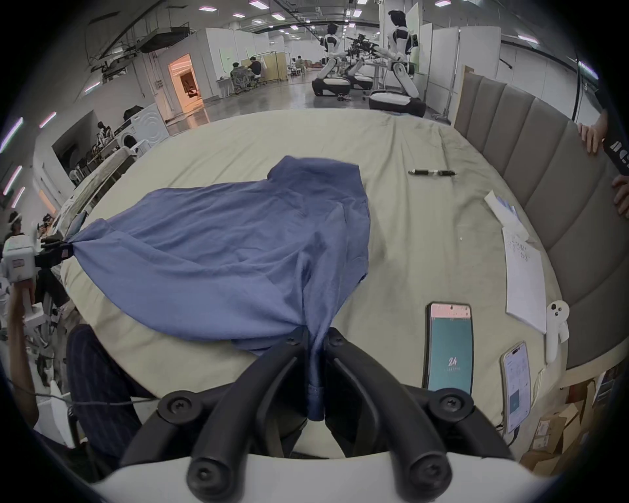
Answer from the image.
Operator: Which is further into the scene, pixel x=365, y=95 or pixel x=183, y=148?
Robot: pixel x=365, y=95
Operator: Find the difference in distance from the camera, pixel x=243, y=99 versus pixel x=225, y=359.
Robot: 359.1 centimeters
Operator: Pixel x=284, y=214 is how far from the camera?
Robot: 29.6 centimeters
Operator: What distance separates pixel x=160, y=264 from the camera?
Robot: 24.1 centimeters
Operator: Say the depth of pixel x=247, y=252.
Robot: 25.4 centimeters
